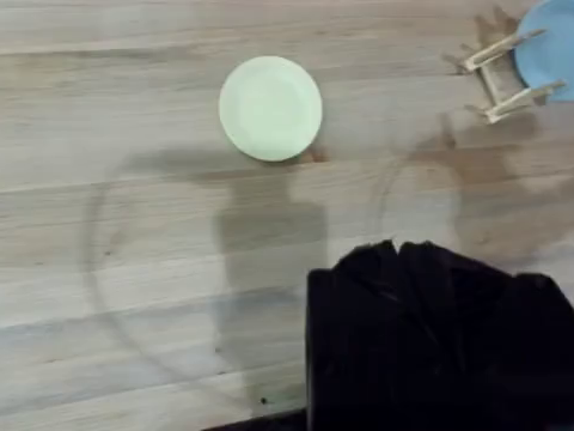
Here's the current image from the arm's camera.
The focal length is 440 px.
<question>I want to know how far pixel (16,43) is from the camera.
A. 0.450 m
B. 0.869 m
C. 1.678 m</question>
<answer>A</answer>
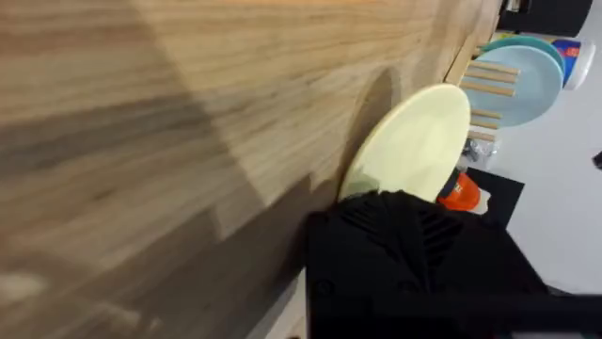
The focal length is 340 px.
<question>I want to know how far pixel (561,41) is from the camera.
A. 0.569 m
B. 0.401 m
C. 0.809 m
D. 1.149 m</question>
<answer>C</answer>
